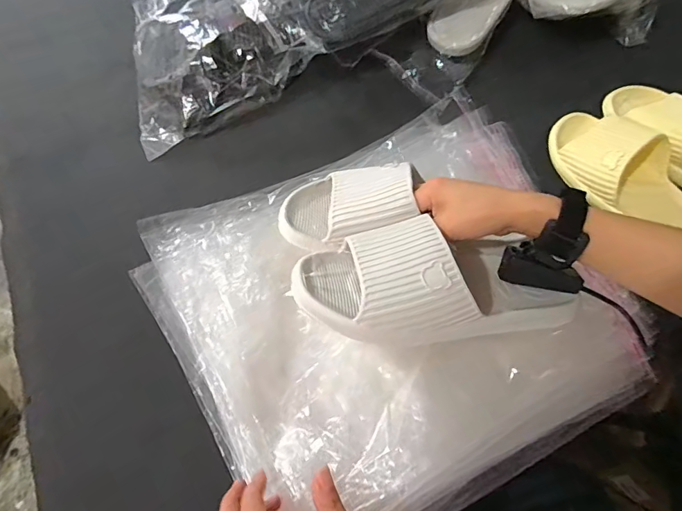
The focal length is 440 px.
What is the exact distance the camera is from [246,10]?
55.0 cm

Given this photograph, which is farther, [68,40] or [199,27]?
[68,40]

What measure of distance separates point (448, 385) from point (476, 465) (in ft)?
0.238

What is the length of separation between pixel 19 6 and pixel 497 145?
0.680m

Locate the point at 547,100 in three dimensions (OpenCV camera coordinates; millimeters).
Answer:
(324, -243, 661)

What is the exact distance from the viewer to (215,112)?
56.0cm

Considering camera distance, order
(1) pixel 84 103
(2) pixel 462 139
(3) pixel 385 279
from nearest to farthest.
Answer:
(3) pixel 385 279 < (2) pixel 462 139 < (1) pixel 84 103

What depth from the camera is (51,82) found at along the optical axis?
2.146ft

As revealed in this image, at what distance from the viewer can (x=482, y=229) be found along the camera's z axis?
14.13 inches

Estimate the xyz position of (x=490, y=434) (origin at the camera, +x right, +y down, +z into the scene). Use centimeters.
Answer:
(13.3, 15.9, 37.9)

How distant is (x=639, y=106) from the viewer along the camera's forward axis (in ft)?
1.783

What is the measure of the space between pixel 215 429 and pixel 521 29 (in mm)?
680

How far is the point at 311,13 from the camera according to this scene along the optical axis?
54.1 cm

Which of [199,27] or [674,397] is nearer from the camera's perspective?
[199,27]

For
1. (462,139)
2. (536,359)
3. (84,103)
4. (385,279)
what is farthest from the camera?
(84,103)

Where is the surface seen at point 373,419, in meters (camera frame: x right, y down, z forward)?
(0.029, 0.144, 0.384)

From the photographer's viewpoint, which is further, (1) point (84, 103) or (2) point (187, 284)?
(1) point (84, 103)

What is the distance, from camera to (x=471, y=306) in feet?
1.096

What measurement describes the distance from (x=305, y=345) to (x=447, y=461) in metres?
0.162

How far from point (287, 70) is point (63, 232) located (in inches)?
12.66

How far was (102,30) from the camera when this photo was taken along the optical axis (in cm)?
69.1

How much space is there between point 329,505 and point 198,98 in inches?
18.57

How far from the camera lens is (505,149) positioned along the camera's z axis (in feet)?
1.643
